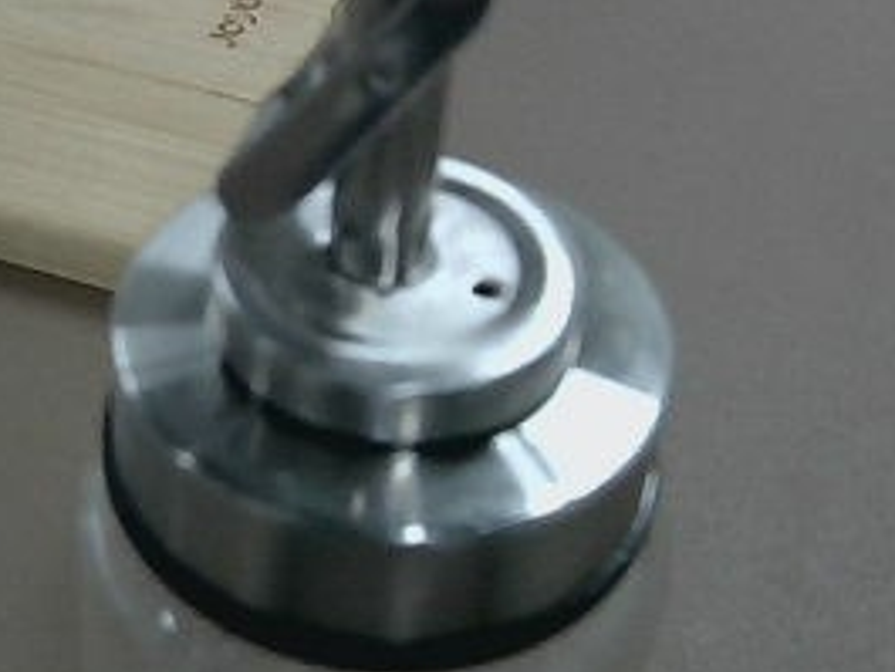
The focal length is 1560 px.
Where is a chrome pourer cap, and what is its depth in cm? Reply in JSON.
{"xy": [396, 366], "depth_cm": 12.8}
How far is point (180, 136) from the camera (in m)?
0.399
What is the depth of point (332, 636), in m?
0.132
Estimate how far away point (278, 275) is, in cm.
13.4
